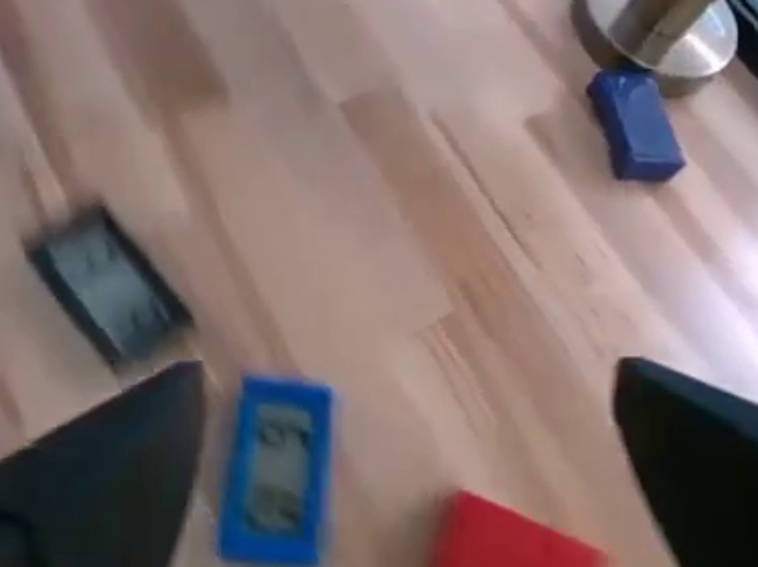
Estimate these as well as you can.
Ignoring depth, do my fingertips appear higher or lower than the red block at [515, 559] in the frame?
Higher

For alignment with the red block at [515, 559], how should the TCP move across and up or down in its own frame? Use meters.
Right: 0.043 m, down: 0.122 m

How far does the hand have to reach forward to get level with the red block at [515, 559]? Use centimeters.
Around 8.6 cm

